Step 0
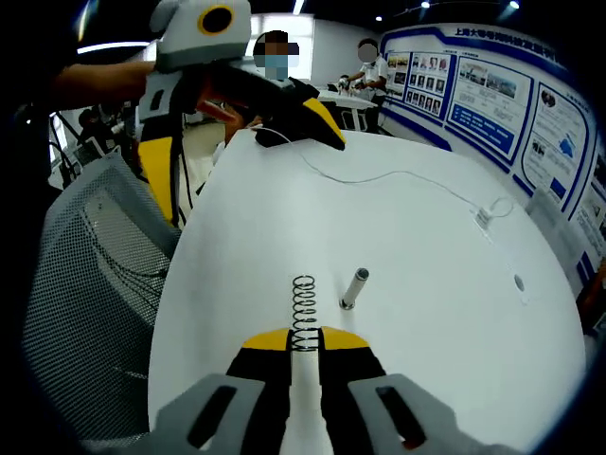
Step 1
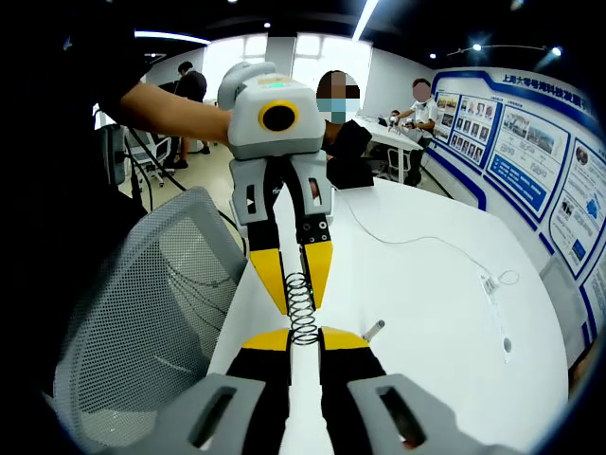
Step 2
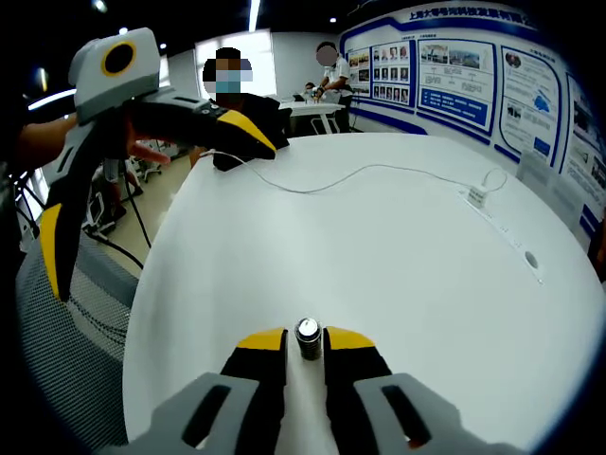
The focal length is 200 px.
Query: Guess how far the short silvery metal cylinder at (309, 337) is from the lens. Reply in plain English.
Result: It's roughly 10.3cm from the lens.
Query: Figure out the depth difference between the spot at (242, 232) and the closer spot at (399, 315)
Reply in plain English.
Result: Around 10.2cm deeper.
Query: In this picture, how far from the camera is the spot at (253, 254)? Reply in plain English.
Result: Looks like 23.0cm.
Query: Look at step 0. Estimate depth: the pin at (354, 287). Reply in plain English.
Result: 16.9cm.
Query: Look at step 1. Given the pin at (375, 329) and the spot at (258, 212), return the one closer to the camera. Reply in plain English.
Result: Pretty sure it's the spot at (258, 212).
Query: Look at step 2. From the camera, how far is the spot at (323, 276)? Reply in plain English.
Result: That's 20.1cm.
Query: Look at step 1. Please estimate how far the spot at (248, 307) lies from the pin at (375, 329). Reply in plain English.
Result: About 18.9cm, straight-line.
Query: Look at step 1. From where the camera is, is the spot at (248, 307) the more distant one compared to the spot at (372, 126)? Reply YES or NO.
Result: NO
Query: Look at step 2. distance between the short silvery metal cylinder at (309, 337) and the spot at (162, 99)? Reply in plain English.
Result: Around 20.4cm.
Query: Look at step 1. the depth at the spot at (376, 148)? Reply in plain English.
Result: Looks like 233.3cm.
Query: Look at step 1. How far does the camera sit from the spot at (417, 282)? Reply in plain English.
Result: Its depth is about 36.0cm.
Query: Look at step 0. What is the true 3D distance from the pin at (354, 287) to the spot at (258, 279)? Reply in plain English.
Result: approx 10.6cm
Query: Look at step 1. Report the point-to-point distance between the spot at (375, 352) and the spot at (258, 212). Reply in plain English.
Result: Best guess: 25.7cm.
